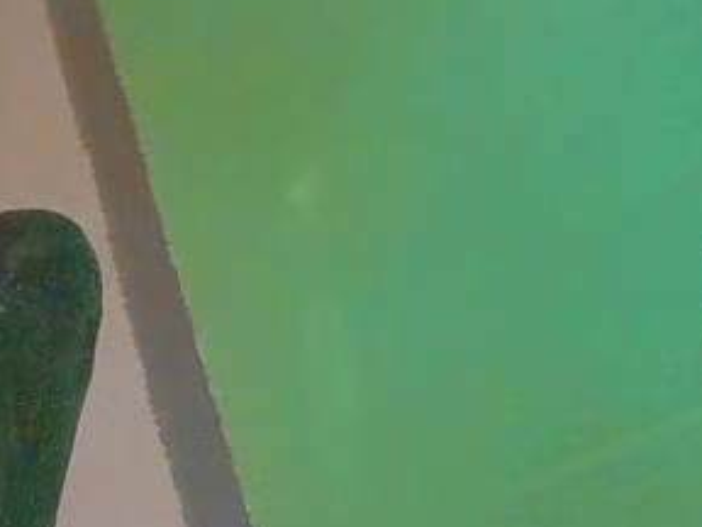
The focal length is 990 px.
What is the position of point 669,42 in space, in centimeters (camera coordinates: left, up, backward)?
(-9.9, 6.9, -30.2)

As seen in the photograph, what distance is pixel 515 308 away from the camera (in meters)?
0.34

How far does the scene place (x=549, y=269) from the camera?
1.076 ft

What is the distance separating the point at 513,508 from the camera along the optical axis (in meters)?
0.34

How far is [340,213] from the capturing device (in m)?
0.39

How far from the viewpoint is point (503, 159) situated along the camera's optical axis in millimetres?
341

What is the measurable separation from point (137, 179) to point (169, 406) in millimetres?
117

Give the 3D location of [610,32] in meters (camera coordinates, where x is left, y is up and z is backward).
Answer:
(-0.084, 0.075, -0.315)

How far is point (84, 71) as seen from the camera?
21.69 inches

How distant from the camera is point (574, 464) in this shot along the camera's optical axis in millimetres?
320

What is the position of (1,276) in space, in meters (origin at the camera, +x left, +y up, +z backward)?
(0.029, -0.001, -0.080)

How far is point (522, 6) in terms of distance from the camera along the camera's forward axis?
0.34 metres

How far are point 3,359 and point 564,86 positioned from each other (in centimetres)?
27.7

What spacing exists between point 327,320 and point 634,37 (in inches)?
6.34

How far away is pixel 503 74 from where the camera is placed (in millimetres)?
342
